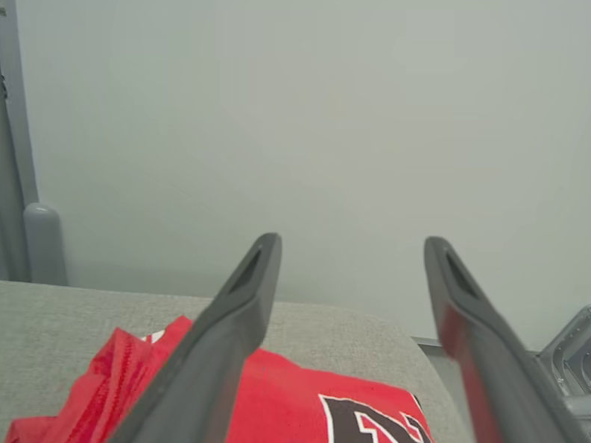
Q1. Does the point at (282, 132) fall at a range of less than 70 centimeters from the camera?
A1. Yes

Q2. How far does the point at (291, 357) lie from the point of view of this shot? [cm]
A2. 26.5 centimeters

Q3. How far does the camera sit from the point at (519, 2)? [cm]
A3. 38.6 centimeters

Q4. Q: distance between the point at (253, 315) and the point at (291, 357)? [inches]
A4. 7.7 inches

